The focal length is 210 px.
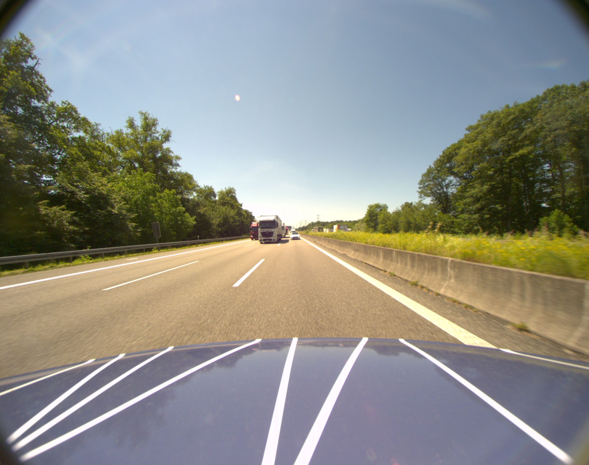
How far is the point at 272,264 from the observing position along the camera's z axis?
1064 cm

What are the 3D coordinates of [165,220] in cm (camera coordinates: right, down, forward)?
(-1960, -210, 3122)

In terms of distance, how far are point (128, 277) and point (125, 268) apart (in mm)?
3037

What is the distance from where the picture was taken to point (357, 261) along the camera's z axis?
1005 cm

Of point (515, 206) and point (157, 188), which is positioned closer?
point (157, 188)

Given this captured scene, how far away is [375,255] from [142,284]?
8.65m

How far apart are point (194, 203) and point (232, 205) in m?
22.0

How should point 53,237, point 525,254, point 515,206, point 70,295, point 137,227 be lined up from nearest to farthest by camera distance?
point 525,254 → point 70,295 → point 53,237 → point 137,227 → point 515,206

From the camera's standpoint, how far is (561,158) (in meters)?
39.6

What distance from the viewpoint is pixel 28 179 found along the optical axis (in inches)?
611

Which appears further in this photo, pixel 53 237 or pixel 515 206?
pixel 515 206

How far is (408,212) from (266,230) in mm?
38882

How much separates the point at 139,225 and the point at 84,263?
1451cm

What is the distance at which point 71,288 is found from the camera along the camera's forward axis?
22.5ft

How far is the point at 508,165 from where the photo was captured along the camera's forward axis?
3711 cm

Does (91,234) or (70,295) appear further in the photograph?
(91,234)

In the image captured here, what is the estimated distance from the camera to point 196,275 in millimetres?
8408

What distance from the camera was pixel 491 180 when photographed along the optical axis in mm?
37994

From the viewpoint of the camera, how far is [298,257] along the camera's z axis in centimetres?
1312

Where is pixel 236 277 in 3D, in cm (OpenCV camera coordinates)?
(-221, 160, 771)

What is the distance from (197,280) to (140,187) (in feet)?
91.2

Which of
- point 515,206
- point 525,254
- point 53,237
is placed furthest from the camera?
point 515,206

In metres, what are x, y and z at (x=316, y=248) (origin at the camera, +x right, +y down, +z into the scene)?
(1.93, 1.23, 19.34)
